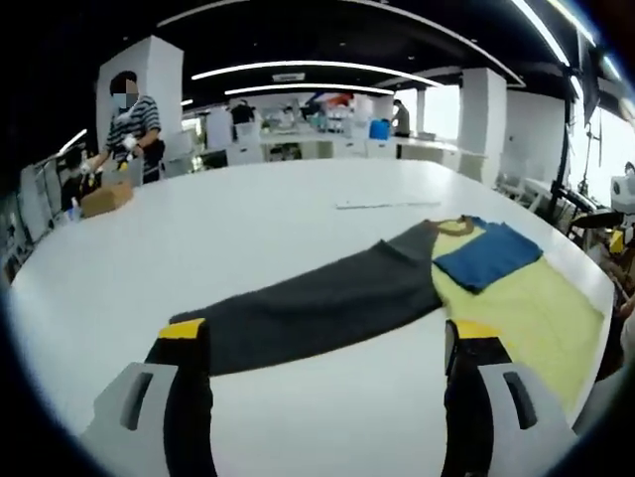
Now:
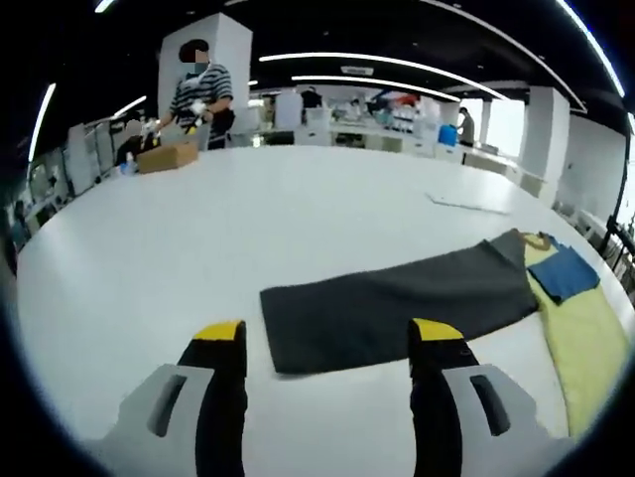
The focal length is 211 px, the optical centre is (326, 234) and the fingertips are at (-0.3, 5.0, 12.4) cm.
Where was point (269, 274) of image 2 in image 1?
[193, 295]
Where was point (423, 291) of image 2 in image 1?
[296, 304]
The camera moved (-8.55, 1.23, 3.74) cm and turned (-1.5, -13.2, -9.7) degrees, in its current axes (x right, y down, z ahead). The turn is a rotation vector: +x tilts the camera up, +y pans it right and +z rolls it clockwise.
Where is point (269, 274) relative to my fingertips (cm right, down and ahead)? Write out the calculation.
In image 1: (193, 295)
Lens distortion: too large to triangulate
Depth ≈ 21.1 cm
Right of the camera ≈ -6.0 cm
Down from the camera ≈ 4.2 cm
From the fingertips = (right, down, depth) - fingertips = (-6.0, 4.2, 21.1) - (-0.3, 5.0, 12.4) = (-5.7, -0.8, 8.7) cm
Between the fingers? no
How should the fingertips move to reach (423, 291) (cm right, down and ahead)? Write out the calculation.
In image 1: (296, 304)
Lens distortion: too large to triangulate
Depth ≈ 19.1 cm
Right of the camera ≈ 9.7 cm
Down from the camera ≈ 5.7 cm
From the fingertips = (right, down, depth) - fingertips = (9.7, 5.7, 19.1) - (-0.3, 5.0, 12.4) = (10.0, 0.7, 6.7) cm
Between the fingers? no
